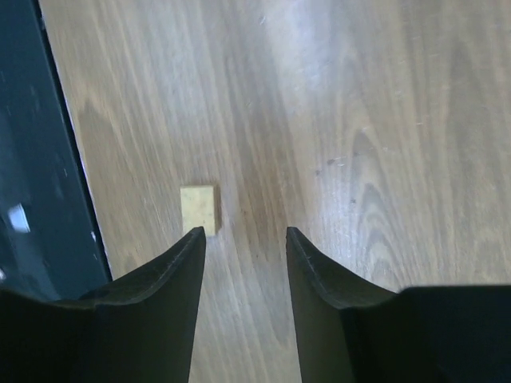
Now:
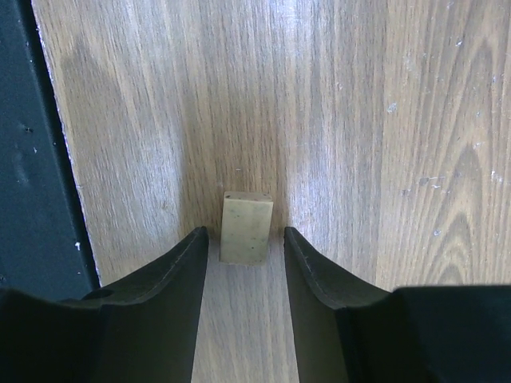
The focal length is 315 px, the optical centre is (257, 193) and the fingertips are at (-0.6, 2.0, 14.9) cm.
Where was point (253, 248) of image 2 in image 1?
[204, 222]
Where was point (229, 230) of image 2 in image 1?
[186, 210]
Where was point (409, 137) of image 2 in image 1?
[310, 130]
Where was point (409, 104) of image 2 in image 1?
[304, 106]
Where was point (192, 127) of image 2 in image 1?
[158, 144]
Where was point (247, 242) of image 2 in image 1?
[199, 217]
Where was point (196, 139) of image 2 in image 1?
[161, 152]
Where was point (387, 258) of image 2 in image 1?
[317, 227]
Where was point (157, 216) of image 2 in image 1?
[142, 209]
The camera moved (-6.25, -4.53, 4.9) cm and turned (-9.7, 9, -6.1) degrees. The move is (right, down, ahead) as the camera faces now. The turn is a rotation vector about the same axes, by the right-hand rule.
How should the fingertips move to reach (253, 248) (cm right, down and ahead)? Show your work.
Match in image 1: (204, 222)
Lens distortion: small
With the camera's turn undone = (204, 222) rotated by (9.7, -9, 6.1) degrees = (151, 160)
Parallax in x = 151 − 253 = -102 px
Pixels from centre = 151 − 257 = -106 px
Depth = (focal length × move right − pixels from centre × move ahead) / parallax = (315 × (-6.25) − (-106) × 4.9) / (-102) = (-1968.75 − (-519.4)) / (-102) = -1449.35 / (-102) = 14.2 cm
Right of the camera = (x − centre x) × depth / focal length = (253 − 257) × 14.2 / 315 = -0.2 cm
Down from the camera = (y − centre y) × depth / focal length = (248 − 193) × 14.2 / 315 = 2.5 cm
From the fingertips = (right, down, depth) − fingertips = (-0.2, 2.5, 14.2) − (-0.6, 2.0, 14.9) = (0.4, 0.5, -0.7) cm
Between the fingers? yes
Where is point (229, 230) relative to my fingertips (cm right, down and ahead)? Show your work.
Match in image 1: (186, 210)
Lens distortion: small
With the camera's turn undone = (186, 210) rotated by (9.7, -9, 6.1) degrees = (132, 145)
Parallax in x = 132 − 229 = -97 px
Pixels from centre = 132 − 257 = -125 px
Depth = (focal length × move right − pixels from centre × move ahead) / parallax = (315 × (-6.25) − (-125) × 4.9) / (-97) = (-1968.75 − (-612.5)) / (-97) = -1356.25 / (-97) = 14.0 cm
Right of the camera = (x − centre x) × depth / focal length = (229 − 257) × 14.0 / 315 = -1.2 cm
Down from the camera = (y − centre y) × depth / focal length = (230 − 193) × 14.0 / 315 = 1.6 cm
From the fingertips = (right, down, depth) − fingertips = (-1.2, 1.6, 14.0) − (-0.6, 2.0, 14.9) = (-0.6, -0.4, -0.9) cm
Between the fingers? yes
